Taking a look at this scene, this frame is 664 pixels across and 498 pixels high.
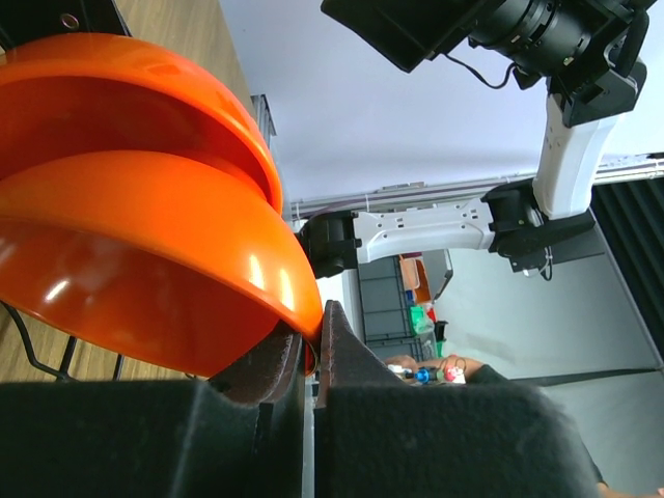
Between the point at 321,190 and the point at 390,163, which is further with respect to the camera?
the point at 321,190

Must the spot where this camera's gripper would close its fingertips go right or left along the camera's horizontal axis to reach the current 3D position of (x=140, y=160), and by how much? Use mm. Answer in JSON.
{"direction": "left", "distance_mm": 42}

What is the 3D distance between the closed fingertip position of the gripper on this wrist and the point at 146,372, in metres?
0.18

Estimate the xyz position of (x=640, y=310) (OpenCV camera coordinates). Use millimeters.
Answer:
(2044, 379, 2684)

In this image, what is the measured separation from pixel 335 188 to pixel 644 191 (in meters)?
2.80

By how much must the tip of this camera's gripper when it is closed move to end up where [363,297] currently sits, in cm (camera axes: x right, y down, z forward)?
(18.2, 24.5, 233.5)

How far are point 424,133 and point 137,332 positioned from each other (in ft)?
2.55

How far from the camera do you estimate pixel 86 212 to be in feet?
0.28

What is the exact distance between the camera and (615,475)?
2349mm

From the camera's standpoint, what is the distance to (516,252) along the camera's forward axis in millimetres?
596

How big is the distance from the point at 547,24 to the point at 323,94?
1.632ft

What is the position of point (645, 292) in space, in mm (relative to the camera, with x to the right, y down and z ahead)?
(2099, 257, 2710)

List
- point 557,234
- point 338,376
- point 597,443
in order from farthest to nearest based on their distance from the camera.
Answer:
point 597,443 → point 557,234 → point 338,376

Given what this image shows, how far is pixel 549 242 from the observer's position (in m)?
0.57

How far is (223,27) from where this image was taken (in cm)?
56.2

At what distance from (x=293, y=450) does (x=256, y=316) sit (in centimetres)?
10.1

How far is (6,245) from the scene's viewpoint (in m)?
0.13

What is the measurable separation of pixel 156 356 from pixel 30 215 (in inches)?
3.90

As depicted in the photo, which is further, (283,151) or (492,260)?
(492,260)

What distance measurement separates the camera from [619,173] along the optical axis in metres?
0.93

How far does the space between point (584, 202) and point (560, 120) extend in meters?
0.15

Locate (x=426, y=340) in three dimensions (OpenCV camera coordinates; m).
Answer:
(0.540, 0.508, 2.379)

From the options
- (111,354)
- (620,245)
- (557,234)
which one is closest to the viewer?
(111,354)

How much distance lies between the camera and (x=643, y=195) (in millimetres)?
2759

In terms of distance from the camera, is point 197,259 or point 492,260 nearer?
point 197,259

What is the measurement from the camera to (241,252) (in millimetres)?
97

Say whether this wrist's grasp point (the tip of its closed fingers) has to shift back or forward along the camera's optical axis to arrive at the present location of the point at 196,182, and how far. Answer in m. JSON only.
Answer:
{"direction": "back", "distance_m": 0.048}
